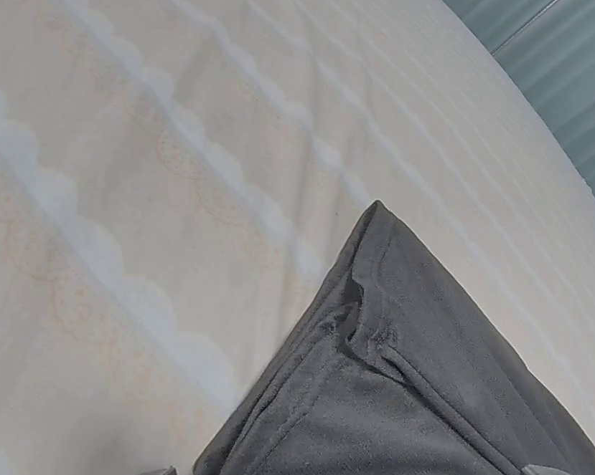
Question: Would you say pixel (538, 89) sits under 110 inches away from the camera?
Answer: Yes.

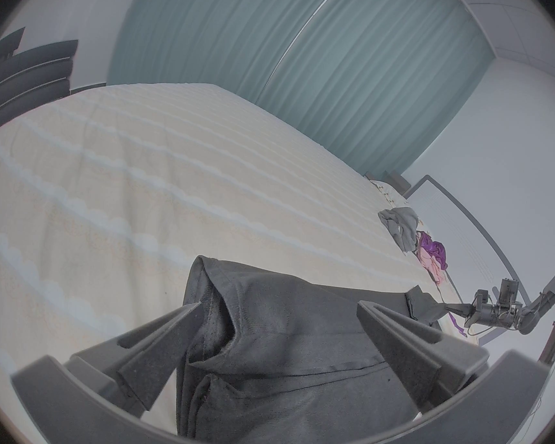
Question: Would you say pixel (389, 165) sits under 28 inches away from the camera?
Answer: No.

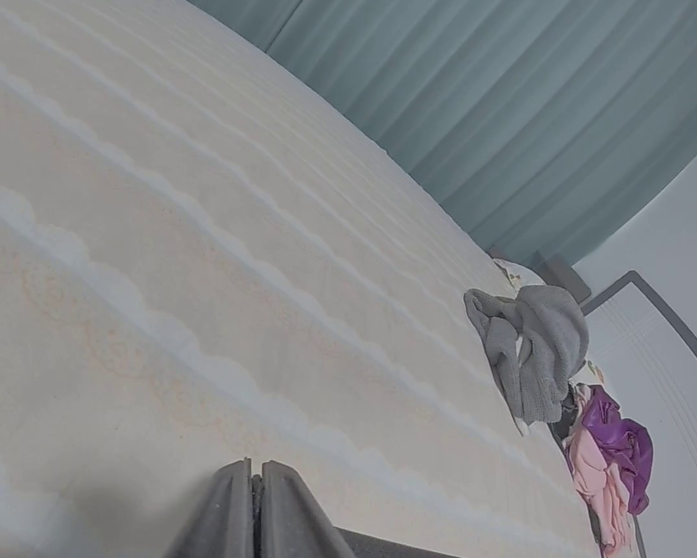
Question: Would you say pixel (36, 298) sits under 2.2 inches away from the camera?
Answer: No.

